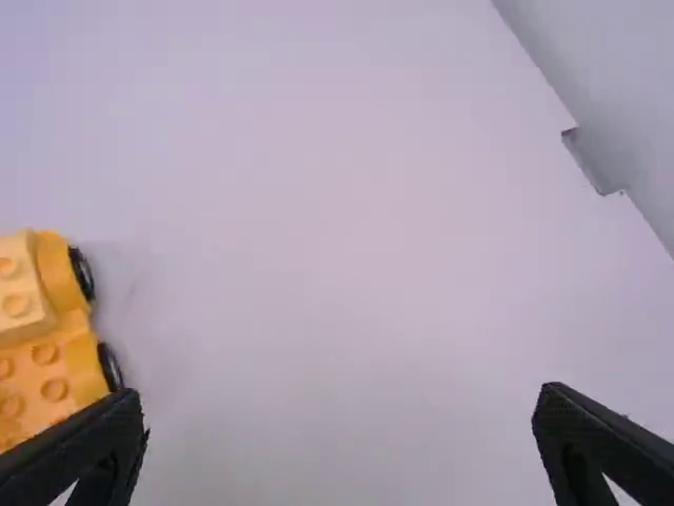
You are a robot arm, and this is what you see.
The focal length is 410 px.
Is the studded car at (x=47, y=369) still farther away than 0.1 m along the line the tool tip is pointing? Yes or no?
No
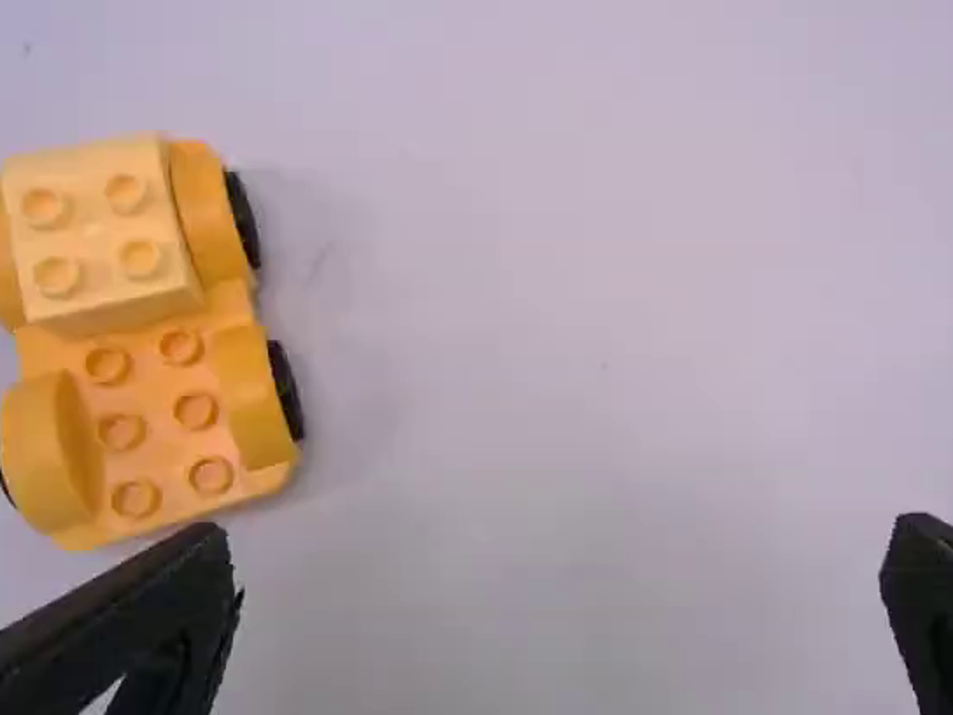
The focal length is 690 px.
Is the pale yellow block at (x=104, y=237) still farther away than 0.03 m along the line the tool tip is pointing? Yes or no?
Yes
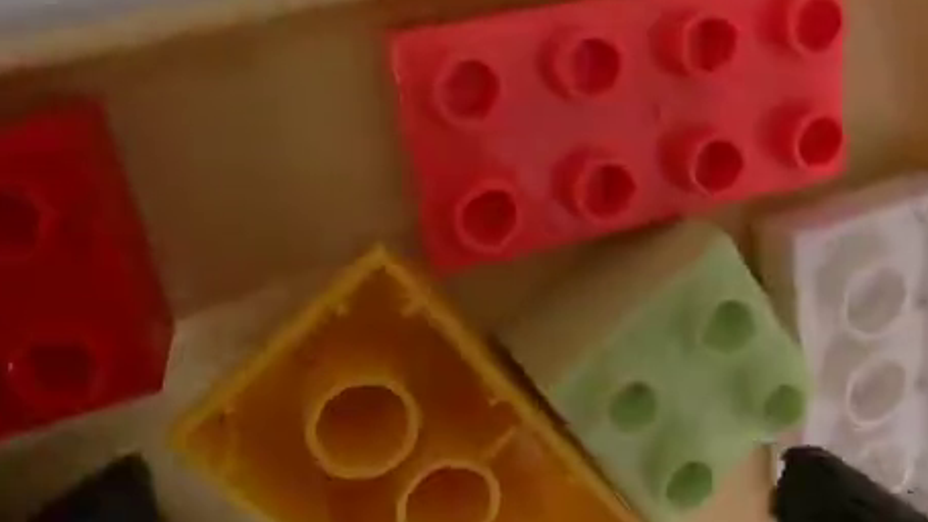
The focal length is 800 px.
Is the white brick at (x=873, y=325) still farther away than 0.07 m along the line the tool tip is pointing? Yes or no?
No
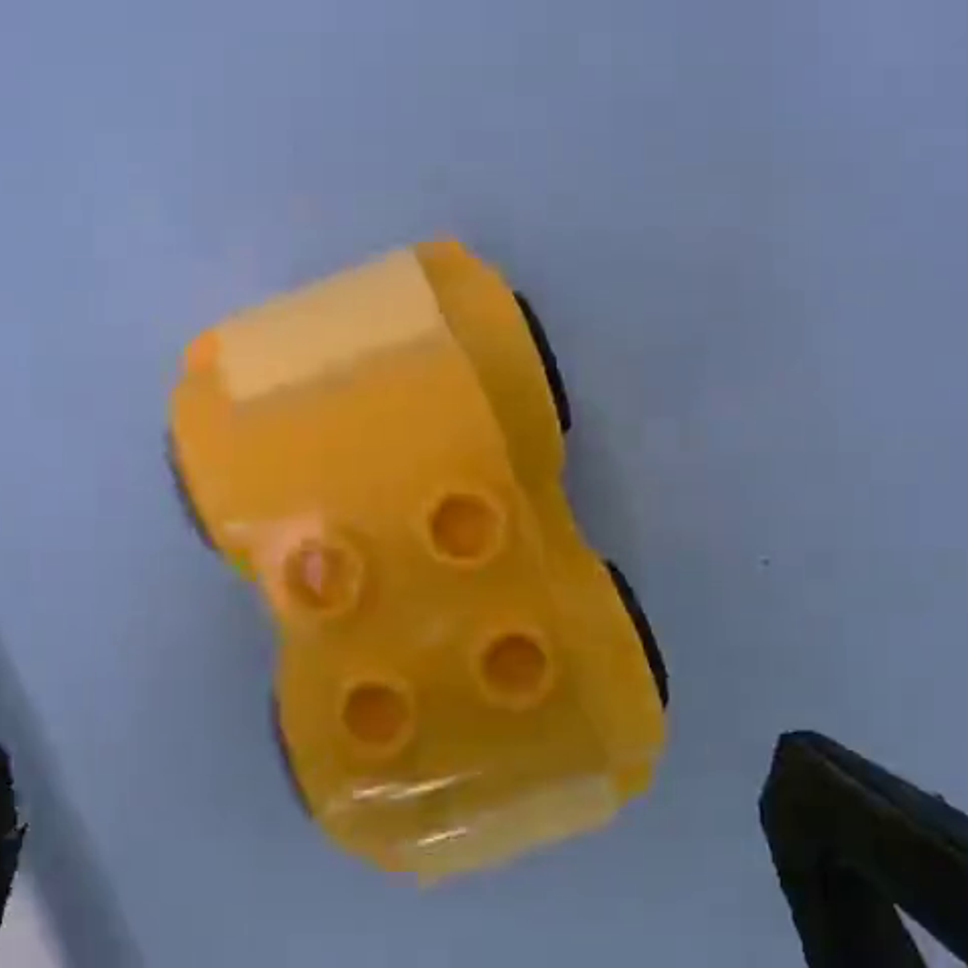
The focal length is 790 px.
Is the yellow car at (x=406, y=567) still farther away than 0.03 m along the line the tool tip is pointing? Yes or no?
No
